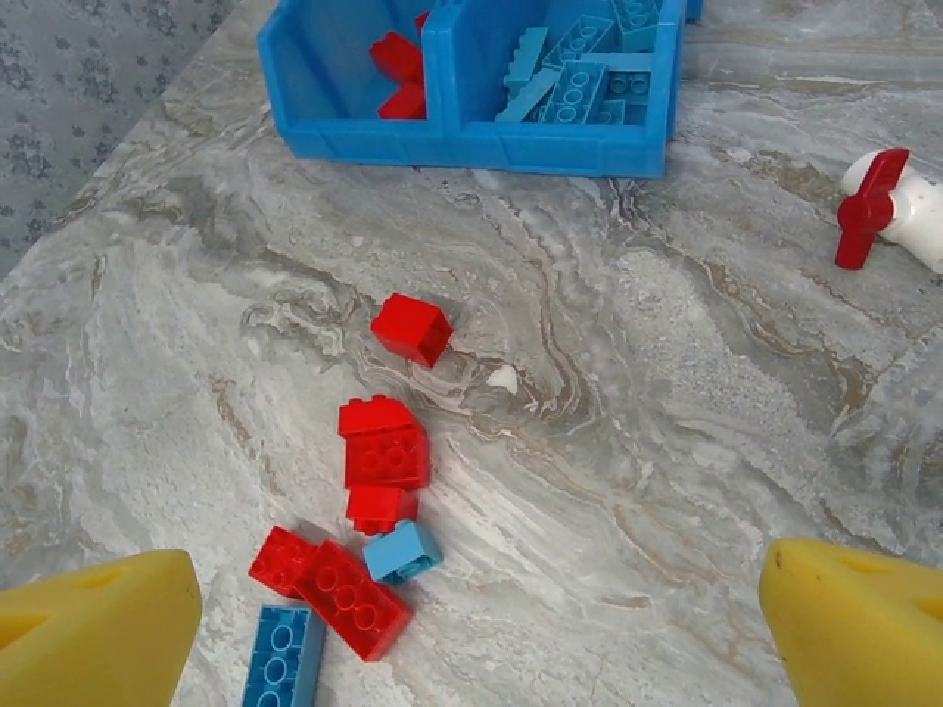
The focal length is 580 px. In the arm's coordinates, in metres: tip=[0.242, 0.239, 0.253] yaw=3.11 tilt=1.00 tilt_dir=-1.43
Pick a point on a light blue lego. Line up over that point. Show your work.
Light blue lego: pixel (289, 639)
Where the gripper would land: (603, 651)
Error right in the image ≈ -0.171 m
Error up in the image ≈ 0.010 m
Image right, in the arm's axes = (cos(yaw), sin(yaw)) = (cos(3.11), sin(3.11)) = (-1.000, 0.032)
Image up, in the arm's axes = (-sin(yaw), cos(yaw)) = (-0.032, -1.000)
Move = error right × image right + error up × image up = -0.171 × (-1.000, 0.032) + 0.010 × (-0.032, -1.000) = (0.171, -0.015) m
Goal = tip + move = (0.242, 0.239) + (0.171, -0.015) = (0.413, 0.224) m
Length of the move = √(0.171² + (-0.015)²) = 0.172 m
Lined up before the move (within 0.02 m)? 0.172 ≥ 0.02, so no
